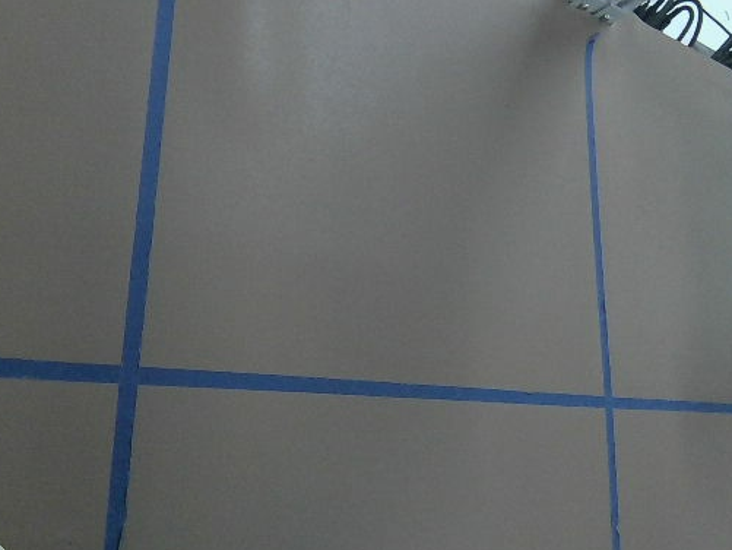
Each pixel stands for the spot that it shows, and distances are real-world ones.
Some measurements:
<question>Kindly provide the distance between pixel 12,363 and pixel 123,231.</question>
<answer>They're about 0.090 m apart.</answer>
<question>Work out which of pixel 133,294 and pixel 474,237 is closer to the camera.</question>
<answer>Should be pixel 133,294.</answer>
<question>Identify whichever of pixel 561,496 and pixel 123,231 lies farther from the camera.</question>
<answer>Pixel 561,496, I'd say.</answer>
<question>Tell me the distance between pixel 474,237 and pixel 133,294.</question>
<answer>About 0.263 m.</answer>
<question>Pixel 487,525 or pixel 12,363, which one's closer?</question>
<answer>Pixel 12,363, I think.</answer>
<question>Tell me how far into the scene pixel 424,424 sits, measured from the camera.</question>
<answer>Roughly 0.471 m from the viewpoint.</answer>
